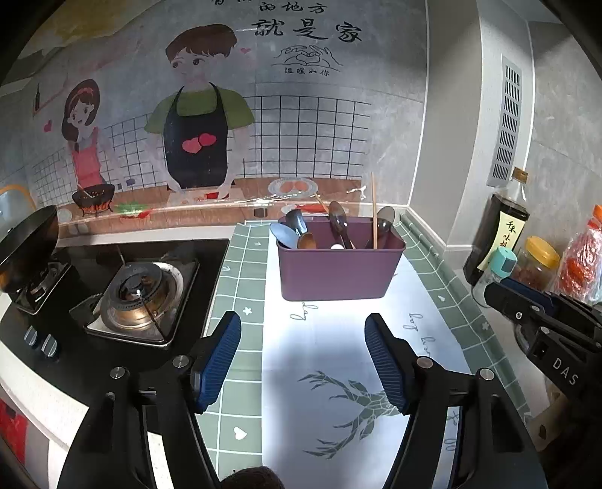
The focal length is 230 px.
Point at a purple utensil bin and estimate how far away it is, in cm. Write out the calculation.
Location: (323, 274)
Edges: (278, 258), (400, 258)
Size in the image = 400 - 278 = 122 px
Physical size ≈ 18.0 cm
Depth = focal length * physical size / size in the image = 230 * 18.0 / 122 = 33.9 cm
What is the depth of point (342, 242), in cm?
37.2
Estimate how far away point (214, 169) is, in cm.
49.4
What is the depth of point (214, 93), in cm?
38.9
